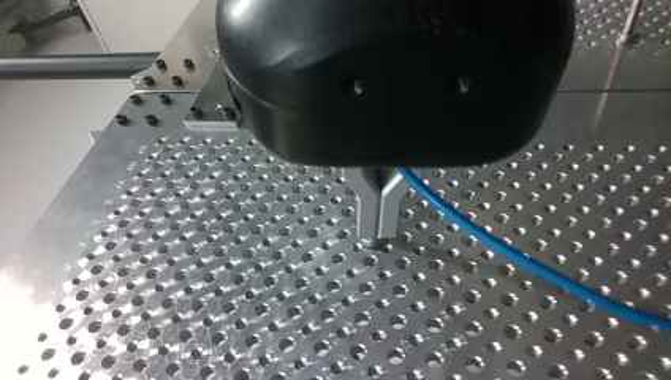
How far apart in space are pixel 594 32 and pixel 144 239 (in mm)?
423

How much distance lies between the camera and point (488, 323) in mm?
262

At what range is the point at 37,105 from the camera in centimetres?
179.7

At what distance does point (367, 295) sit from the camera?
0.284 metres

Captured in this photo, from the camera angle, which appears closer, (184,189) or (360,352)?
(360,352)

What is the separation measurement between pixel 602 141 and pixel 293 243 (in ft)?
0.757

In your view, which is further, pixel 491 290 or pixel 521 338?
pixel 491 290

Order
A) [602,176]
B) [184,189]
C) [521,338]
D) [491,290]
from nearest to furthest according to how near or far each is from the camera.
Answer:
[521,338], [491,290], [602,176], [184,189]

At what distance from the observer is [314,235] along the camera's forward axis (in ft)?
1.063

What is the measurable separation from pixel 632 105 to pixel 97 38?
1.993m

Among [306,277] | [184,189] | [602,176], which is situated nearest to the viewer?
[306,277]

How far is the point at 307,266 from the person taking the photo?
303 millimetres

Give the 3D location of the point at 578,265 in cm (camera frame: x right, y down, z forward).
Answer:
(13.8, 3.5, 28.0)

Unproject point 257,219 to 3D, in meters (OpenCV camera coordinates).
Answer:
(-0.058, 0.010, 0.335)

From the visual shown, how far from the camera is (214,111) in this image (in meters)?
0.419

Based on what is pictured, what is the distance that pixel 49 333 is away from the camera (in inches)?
11.48

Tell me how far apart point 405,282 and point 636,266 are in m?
0.132

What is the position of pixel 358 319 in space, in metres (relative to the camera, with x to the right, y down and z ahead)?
(0.010, 0.066, 0.278)

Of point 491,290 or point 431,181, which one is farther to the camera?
point 431,181

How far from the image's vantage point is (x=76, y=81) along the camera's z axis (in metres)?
1.884

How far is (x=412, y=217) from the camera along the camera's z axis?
1.046 feet

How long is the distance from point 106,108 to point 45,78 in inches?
48.33

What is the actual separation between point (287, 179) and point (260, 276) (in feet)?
0.288
